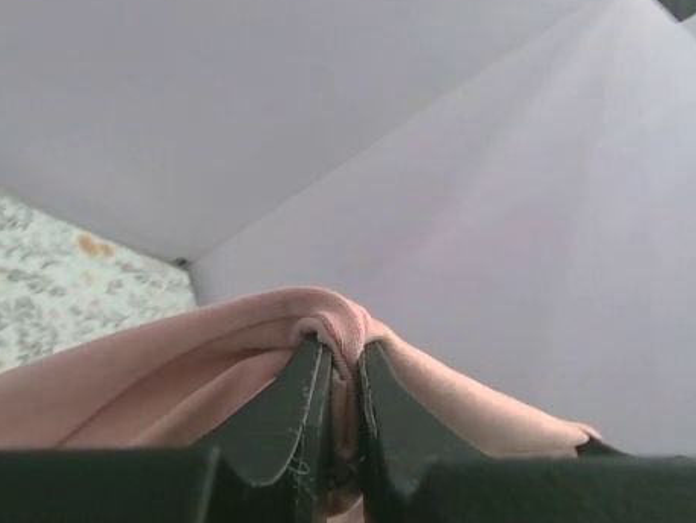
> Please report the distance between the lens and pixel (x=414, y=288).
Approx. 1.005 m
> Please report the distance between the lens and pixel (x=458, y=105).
Approx. 1.071 m
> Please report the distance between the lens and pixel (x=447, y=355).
Approx. 0.949 m
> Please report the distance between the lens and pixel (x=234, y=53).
Approx. 0.839 m
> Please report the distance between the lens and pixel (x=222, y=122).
Approx. 0.935 m
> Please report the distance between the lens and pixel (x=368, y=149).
Approx. 1.124 m
